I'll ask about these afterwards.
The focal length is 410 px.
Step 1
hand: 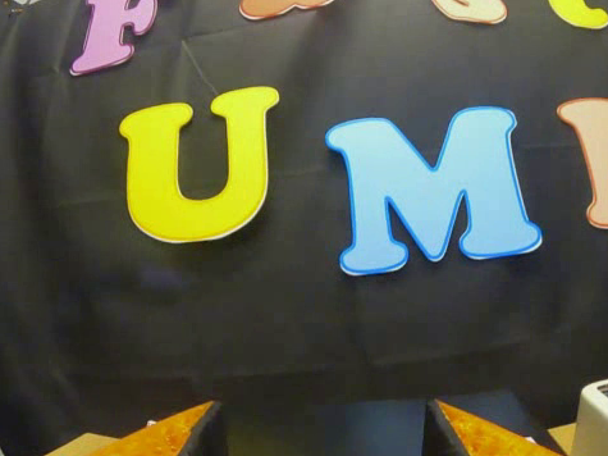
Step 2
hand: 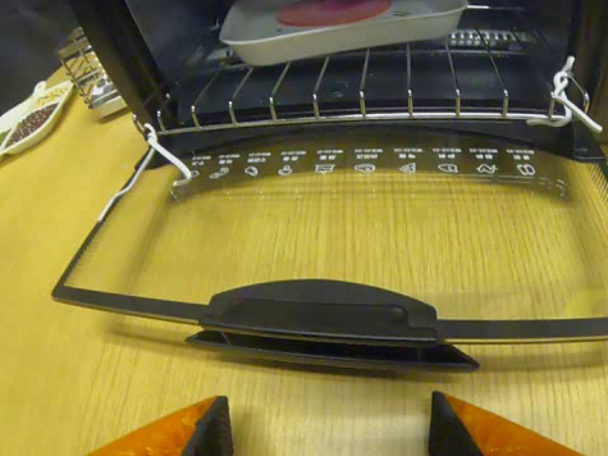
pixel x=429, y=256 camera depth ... 17 centimetres
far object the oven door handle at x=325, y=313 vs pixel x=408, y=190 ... pixel x=408, y=190
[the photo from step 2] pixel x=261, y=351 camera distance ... 15 centimetres
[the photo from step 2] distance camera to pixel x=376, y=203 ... 20 centimetres
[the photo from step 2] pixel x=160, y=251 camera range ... 21 centimetres
